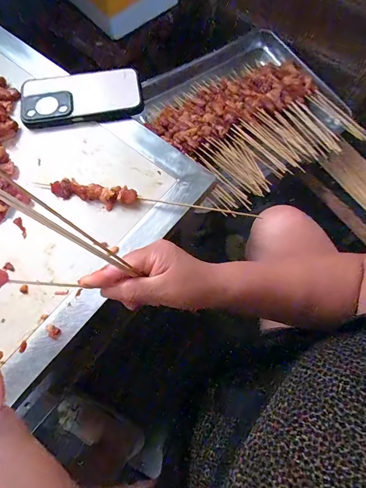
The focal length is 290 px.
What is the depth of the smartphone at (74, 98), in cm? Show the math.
Edges: (20, 107), (142, 93)
Actual size across the view ≈ 17.7 cm
Size in the image = √((142 − 20)² + (107 − 93)²) = 123 px
Depth = focal length × actual size ÷ size in the image = 290 × 17.7 ÷ 123 = 41.7 cm
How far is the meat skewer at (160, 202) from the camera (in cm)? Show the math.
Edges: (35, 185), (256, 218)
Actual size across the view ≈ 28.0 cm
Size in the image = √((256 − 35)² + (218 − 185)²) = 223 px
Depth = focal length × actual size ÷ size in the image = 290 × 28.0 ÷ 223 = 36.4 cm
